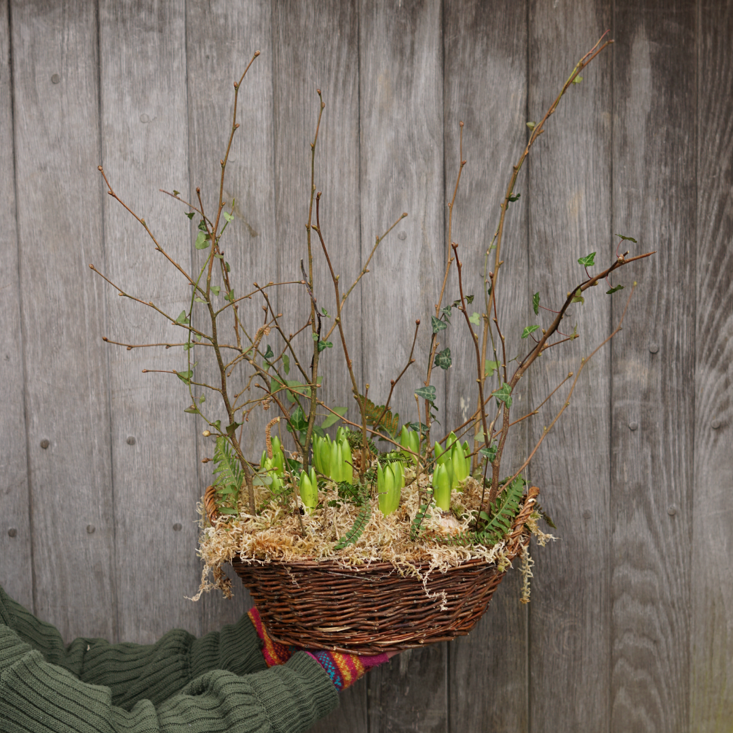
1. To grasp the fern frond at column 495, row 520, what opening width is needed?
Approx. 4.2 centimeters.
